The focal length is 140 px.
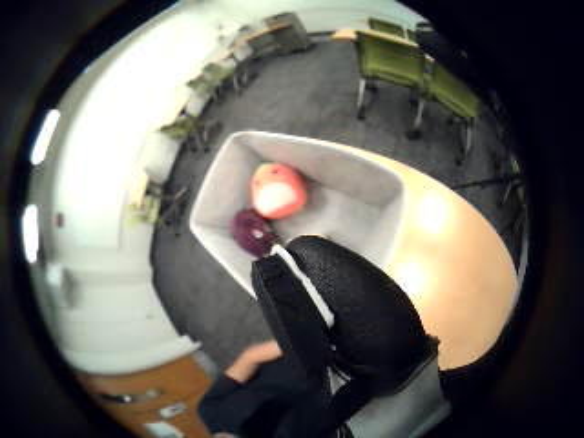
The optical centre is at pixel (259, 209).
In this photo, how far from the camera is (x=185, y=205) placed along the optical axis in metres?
2.109

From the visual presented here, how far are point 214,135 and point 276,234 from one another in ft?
7.379

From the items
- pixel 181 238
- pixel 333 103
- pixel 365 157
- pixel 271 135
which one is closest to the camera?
pixel 365 157

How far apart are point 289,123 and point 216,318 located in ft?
8.291

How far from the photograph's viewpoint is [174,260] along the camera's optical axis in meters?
2.098

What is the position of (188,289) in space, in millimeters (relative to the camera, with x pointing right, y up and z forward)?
(-1068, -1207, 1813)

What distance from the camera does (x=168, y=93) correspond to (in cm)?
180.2

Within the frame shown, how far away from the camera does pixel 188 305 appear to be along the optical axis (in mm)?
1774

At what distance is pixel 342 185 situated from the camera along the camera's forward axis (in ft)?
0.826

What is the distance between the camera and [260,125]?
1608 millimetres

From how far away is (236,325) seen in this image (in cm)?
132.2

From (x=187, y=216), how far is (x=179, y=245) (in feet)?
1.657

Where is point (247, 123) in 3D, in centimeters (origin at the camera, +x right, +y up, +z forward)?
(-16.8, 117.6, 173.0)

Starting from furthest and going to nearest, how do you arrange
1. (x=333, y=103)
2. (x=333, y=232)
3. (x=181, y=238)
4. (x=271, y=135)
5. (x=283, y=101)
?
(x=181, y=238) > (x=283, y=101) > (x=333, y=103) > (x=333, y=232) > (x=271, y=135)

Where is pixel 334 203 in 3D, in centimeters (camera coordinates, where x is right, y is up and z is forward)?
(17.3, 1.4, 30.2)

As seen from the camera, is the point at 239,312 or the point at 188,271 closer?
the point at 239,312

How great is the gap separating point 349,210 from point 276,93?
2061mm

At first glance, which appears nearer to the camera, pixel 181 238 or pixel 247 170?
pixel 247 170

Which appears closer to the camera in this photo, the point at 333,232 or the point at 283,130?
the point at 333,232

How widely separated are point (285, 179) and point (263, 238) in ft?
0.433

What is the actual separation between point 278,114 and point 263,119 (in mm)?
201

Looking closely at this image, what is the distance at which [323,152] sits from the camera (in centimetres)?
18.3

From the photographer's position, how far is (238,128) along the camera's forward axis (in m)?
1.802
